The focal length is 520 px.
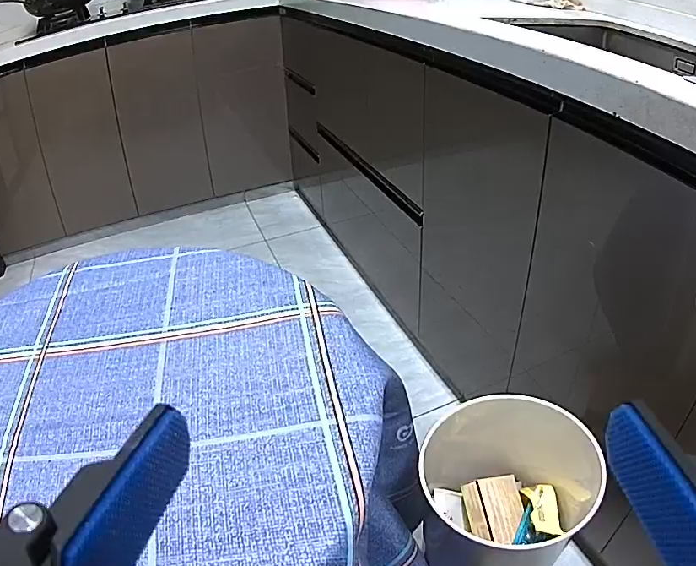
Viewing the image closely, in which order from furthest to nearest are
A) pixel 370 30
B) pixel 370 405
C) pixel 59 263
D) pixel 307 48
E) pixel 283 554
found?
pixel 59 263 > pixel 307 48 > pixel 370 30 > pixel 370 405 > pixel 283 554

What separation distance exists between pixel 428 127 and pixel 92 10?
1692mm

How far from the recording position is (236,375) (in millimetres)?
468

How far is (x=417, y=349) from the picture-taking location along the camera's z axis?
4.131ft

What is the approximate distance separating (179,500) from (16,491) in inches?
6.13

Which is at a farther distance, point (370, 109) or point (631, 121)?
point (370, 109)

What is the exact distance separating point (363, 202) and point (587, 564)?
994 mm

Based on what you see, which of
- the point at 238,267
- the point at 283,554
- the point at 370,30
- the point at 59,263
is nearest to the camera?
the point at 283,554

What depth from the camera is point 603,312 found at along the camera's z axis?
60.5cm

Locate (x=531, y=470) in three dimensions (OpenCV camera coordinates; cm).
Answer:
(22.0, 23.2, 58.4)

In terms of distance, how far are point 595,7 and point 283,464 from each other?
1198 mm

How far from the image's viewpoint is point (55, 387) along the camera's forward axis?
45.9cm

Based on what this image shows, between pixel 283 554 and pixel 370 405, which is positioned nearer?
pixel 283 554

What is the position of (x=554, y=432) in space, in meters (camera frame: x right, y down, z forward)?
(0.227, 0.169, 0.534)

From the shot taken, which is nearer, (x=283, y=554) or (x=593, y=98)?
(x=283, y=554)

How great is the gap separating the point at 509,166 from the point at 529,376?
1.131 ft

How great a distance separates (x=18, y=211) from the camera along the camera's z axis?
1642mm

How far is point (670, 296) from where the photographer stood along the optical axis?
492 mm

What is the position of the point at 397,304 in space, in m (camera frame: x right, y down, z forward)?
(0.124, 0.054, 1.300)

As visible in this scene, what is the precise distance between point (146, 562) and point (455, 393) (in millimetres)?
886

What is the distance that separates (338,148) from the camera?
1.399 m

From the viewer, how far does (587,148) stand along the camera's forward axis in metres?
0.557

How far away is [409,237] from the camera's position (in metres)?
1.122
